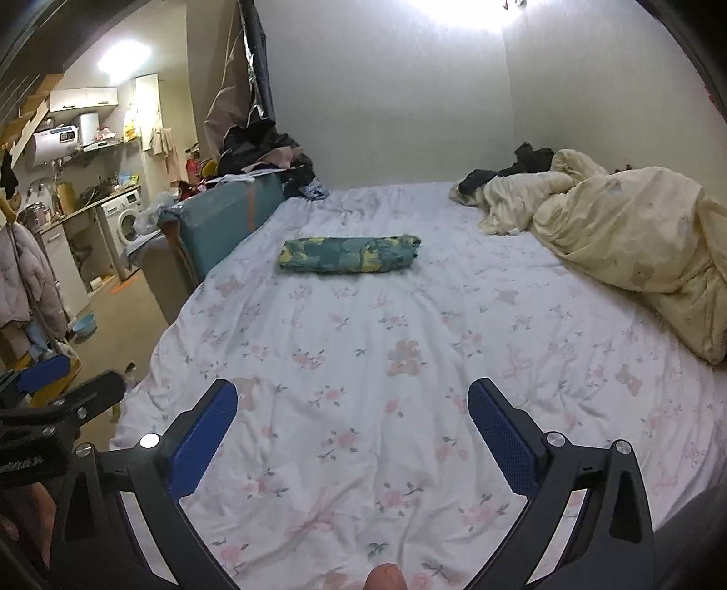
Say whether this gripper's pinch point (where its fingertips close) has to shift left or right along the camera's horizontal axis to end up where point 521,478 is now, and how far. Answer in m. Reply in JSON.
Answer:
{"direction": "right", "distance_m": 0.049}

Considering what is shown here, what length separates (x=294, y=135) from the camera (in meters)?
1.462

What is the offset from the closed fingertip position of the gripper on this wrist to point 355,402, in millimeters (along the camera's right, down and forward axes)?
(2, 92, 212)

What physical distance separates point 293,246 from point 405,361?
1.369 ft

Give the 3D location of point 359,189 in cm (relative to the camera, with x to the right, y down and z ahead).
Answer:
(3.5, -63.2, 148.7)

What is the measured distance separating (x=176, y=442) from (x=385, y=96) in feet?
5.962

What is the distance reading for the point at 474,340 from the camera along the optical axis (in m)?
0.408

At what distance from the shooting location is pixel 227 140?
1.059 metres

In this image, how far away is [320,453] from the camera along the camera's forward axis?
0.280 metres

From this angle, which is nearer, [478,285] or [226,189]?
[478,285]

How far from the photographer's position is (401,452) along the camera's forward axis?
27.2 centimetres

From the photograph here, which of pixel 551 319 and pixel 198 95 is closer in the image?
pixel 551 319

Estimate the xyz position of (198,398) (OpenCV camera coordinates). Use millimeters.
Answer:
(-227, 141, 347)

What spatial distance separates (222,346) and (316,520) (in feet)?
1.097

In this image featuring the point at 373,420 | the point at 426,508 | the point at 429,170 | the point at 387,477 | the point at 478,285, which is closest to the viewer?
the point at 426,508

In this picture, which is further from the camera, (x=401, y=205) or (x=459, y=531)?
(x=401, y=205)

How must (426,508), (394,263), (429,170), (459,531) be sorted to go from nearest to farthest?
1. (459,531)
2. (426,508)
3. (394,263)
4. (429,170)

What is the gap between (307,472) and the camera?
25.8 centimetres

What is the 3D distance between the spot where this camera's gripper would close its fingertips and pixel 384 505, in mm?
189

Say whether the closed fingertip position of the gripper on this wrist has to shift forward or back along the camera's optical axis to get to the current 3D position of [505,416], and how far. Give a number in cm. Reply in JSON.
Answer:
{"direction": "back", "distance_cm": 5.1}

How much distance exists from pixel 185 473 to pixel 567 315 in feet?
1.880

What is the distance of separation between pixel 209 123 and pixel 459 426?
157.9cm

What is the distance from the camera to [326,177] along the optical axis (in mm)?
1603

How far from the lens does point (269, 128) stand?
1027 millimetres

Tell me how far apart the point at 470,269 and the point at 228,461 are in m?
0.589

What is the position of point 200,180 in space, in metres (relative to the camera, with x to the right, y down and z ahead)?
(-0.781, -0.623, 1.177)

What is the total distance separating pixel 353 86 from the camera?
130.4 centimetres
